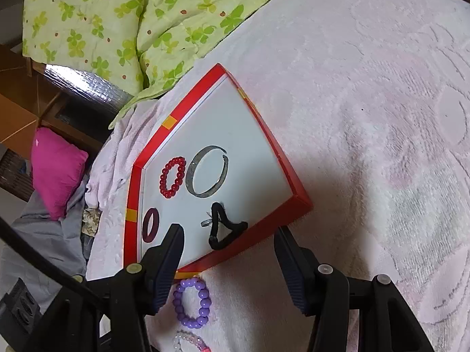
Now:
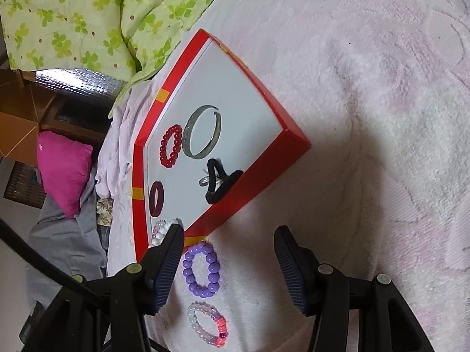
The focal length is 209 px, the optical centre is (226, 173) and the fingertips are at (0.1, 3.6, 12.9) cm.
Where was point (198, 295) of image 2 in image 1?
[186, 325]
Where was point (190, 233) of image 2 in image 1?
[186, 269]
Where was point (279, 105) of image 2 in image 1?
[288, 164]
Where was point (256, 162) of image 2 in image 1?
[262, 220]
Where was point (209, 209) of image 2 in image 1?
[210, 253]
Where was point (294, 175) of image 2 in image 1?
[294, 232]
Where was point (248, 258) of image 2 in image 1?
[241, 299]
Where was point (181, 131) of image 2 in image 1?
[184, 164]
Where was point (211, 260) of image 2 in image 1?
[203, 296]
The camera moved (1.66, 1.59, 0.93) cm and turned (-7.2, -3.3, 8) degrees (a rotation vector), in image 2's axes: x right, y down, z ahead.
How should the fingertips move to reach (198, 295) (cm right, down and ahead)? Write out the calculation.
Match in image 1: (186, 325)
Lens distortion: large, but it has little effect on this depth
With the camera's turn undone = (186, 325) rotated by (7.2, 3.3, -8) degrees = (219, 290)
Disparity in x = 219 - 198 = 21 px
Pixels from centre = 219 - 226 = -7 px
Depth = (focal length * move right - pixels from centre * move ahead) / disparity = (209 * 1.66 - (-7) * 0.93) / 21 = (346.94 - (-6.51)) / 21 = 353.45 / 21 = 16.8 cm
Right of the camera ≈ -2.6 cm
Down from the camera ≈ 11.2 cm
Offset = (right, down, depth) - fingertips = (-2.6, 11.2, 16.8) - (0.1, 3.6, 12.9) = (-2.7, 7.6, 3.9) cm
Between the fingers? no
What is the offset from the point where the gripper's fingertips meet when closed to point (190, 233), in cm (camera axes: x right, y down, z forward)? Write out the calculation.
Match in image 1: (186, 269)
Lens distortion: large, but it has little effect on this depth
With the camera's turn undone = (186, 269) rotated by (7.2, 3.3, -8) degrees = (211, 242)
Disparity in x = 211 - 190 = 21 px
Pixels from centre = 211 - 226 = -15 px
Depth = (focal length * move right - pixels from centre * move ahead) / disparity = (209 * 1.66 - (-15) * 0.93) / 21 = (346.94 - (-13.95)) / 21 = 360.89 / 21 = 17.2 cm
Right of the camera ≈ -3.0 cm
Down from the camera ≈ 5.1 cm
Offset = (right, down, depth) - fingertips = (-3.0, 5.1, 17.2) - (0.1, 3.6, 12.9) = (-3.1, 1.5, 4.3) cm
Between the fingers? no
